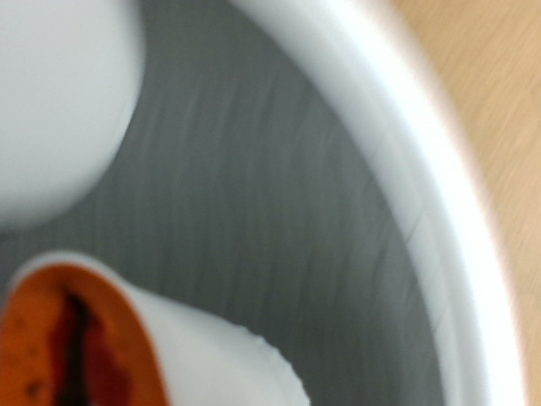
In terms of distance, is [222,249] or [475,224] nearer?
[222,249]

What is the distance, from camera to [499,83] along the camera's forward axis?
332 millimetres

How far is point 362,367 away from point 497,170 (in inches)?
9.12

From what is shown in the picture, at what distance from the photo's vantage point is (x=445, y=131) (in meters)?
0.327

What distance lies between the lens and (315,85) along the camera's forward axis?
142mm

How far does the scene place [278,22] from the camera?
14.3cm

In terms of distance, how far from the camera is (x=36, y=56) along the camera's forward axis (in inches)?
5.12

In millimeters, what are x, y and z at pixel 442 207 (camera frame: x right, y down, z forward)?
(43, 1, 137)

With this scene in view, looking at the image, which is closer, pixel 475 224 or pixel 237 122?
pixel 237 122

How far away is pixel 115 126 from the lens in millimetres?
136

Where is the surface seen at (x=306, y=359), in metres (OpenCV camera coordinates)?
(0.007, 0.041, 0.136)

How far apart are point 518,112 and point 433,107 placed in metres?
0.054

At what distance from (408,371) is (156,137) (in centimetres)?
9.1

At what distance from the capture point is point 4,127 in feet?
0.423

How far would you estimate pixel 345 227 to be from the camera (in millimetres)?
140

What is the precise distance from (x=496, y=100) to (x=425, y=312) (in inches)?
9.27

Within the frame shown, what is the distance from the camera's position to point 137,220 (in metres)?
0.138

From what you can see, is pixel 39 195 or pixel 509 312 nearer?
pixel 39 195

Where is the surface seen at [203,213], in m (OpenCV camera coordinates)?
(-0.020, 0.003, 0.139)

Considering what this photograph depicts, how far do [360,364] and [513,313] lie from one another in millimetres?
220

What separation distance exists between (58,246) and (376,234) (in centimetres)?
8.4
